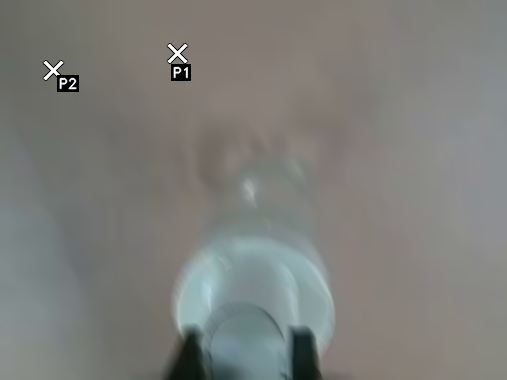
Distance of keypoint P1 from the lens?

Approximately 0.408 m.

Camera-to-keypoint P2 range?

It's roughly 0.416 m from the lens.

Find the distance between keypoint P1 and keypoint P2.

Somewhere around 0.113 m.

